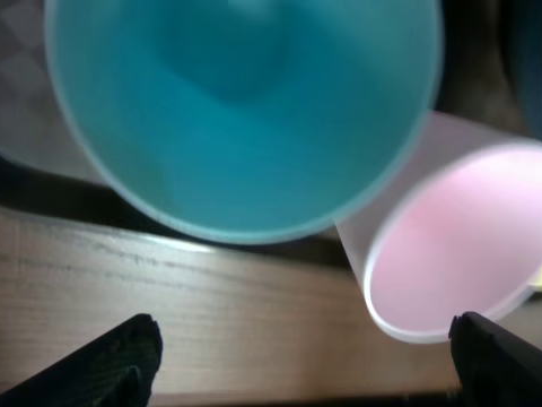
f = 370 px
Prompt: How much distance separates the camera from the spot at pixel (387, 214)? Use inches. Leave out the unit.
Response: 3.8

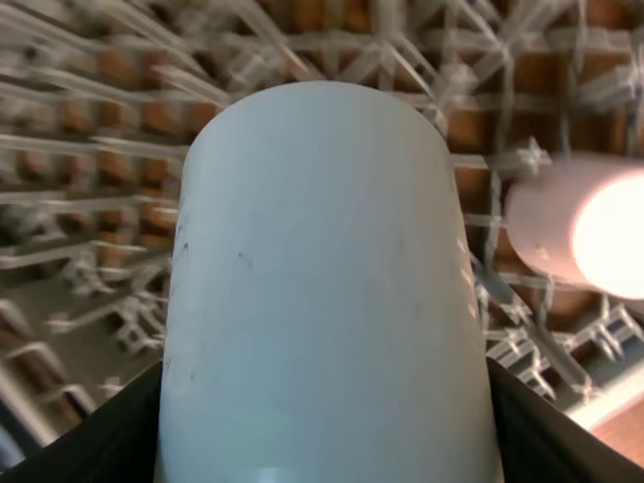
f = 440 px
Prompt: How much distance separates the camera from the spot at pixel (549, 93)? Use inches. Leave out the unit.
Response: 10.8

